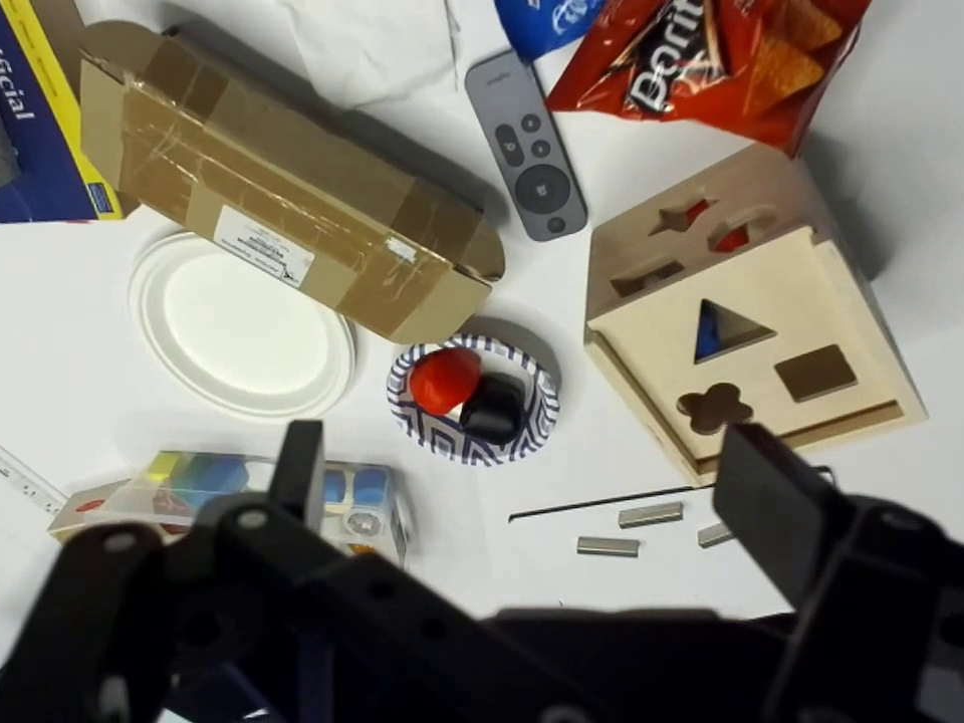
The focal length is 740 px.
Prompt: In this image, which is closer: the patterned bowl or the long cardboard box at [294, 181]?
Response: The long cardboard box

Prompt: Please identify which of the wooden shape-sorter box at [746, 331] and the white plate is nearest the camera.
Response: The wooden shape-sorter box

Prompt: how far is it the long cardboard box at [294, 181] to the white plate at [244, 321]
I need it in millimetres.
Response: Approx. 229 millimeters

